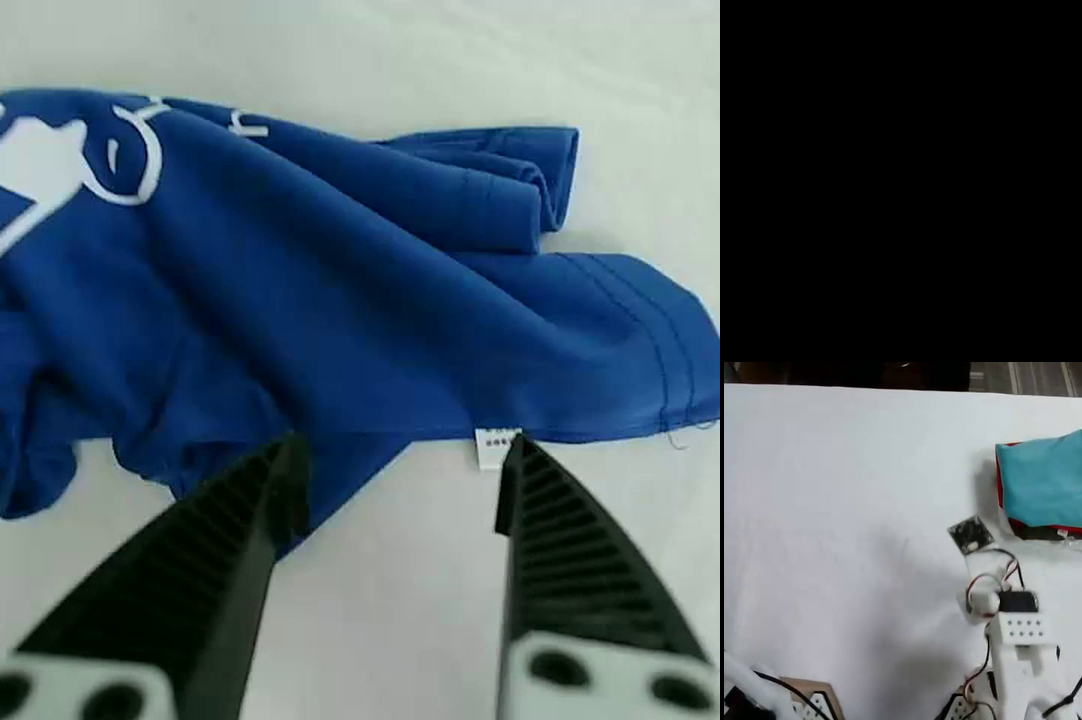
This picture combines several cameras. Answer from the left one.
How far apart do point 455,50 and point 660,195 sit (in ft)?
0.258

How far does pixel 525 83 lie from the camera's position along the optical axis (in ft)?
0.688

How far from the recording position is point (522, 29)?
8.34 inches

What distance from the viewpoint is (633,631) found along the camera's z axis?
83 millimetres

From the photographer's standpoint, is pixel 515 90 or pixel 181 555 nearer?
pixel 181 555

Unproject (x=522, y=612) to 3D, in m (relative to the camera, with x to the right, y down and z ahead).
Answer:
(0.020, 0.032, 0.086)

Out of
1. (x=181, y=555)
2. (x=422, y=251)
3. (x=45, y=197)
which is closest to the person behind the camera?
(x=181, y=555)

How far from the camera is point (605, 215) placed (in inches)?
7.83

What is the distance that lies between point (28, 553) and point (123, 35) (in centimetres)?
19.6

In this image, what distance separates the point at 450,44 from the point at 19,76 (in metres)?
0.173

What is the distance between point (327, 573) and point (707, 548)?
0.351 feet

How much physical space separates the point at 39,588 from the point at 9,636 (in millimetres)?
21

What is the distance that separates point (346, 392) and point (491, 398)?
0.132 ft

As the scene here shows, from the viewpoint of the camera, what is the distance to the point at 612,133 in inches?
7.90

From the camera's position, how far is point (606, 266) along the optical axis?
0.172 m

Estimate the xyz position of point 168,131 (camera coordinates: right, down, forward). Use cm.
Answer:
(-5.6, -6.7, 19.7)

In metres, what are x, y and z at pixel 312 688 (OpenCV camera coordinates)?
(-0.015, 0.101, 0.209)

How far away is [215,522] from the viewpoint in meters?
0.105

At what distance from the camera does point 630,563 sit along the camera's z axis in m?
0.095

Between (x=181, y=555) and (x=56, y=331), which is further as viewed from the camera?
(x=56, y=331)

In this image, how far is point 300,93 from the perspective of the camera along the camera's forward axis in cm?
23.2

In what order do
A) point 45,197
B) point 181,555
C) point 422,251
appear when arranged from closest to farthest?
point 181,555, point 422,251, point 45,197

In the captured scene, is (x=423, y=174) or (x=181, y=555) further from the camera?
(x=423, y=174)
